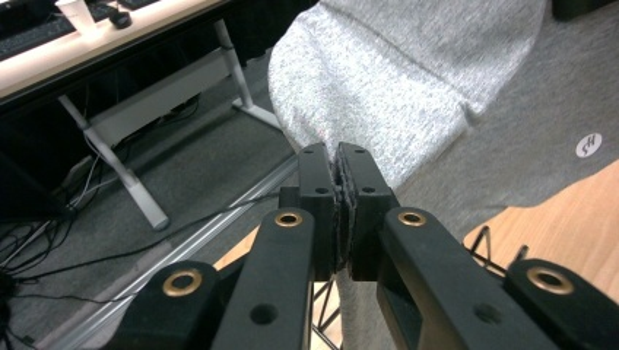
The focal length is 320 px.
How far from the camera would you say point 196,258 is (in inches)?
48.21

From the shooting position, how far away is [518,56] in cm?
15.5

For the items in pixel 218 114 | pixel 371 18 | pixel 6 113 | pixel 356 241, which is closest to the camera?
pixel 356 241

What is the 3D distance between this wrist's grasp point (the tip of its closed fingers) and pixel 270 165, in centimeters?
142.5

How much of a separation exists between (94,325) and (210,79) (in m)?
1.184

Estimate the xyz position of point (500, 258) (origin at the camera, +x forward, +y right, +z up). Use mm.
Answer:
(370, 224, -98)

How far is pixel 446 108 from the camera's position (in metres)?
0.156

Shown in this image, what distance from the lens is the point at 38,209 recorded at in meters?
1.303

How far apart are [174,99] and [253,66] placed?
88.9cm

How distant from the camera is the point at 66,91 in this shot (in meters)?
0.749

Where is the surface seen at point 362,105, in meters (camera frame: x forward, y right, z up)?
(0.152, 0.025, 0.033)

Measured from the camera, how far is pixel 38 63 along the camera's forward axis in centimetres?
83.6

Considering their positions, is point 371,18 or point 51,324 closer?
point 371,18

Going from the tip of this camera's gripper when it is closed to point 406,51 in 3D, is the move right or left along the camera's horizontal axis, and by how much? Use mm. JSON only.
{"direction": "right", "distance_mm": 41}

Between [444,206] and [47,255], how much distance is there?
5.632 feet

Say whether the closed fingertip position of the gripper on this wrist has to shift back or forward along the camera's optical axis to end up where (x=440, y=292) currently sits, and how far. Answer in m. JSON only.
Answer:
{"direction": "back", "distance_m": 0.058}

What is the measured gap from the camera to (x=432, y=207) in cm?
17.9

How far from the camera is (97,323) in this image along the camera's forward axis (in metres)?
1.107

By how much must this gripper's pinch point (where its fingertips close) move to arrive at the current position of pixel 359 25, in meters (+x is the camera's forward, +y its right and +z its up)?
(0.060, 0.018, 0.084)

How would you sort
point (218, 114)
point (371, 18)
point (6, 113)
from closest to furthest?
point (371, 18), point (6, 113), point (218, 114)

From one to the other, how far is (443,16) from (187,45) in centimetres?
207.6

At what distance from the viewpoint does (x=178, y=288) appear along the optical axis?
5.9cm

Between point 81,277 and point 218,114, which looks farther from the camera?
point 218,114

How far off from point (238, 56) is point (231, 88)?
0.260 meters

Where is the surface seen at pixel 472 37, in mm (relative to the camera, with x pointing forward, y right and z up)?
(156, 81, 69)

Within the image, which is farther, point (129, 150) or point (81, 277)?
point (129, 150)

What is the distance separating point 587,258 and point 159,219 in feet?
4.538
